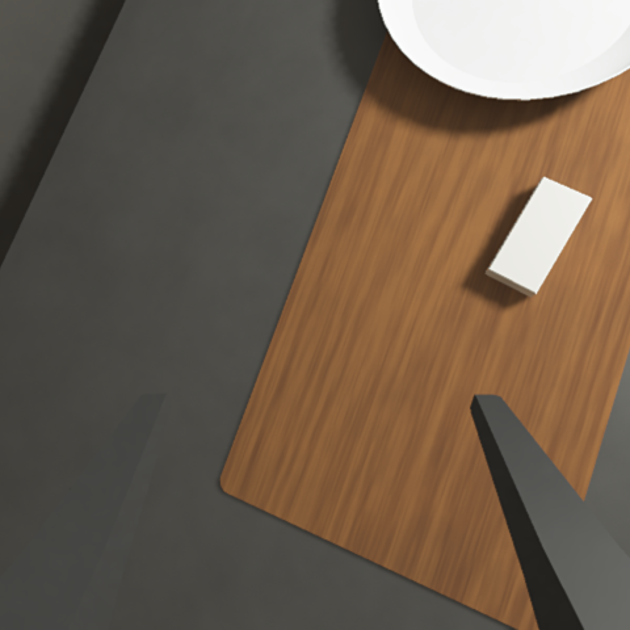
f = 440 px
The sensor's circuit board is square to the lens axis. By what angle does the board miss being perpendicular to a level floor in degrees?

76°

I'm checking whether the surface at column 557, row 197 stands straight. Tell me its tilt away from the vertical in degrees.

90°

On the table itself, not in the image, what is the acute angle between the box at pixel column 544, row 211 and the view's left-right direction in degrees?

58°

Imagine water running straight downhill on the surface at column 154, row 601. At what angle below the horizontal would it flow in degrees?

0°

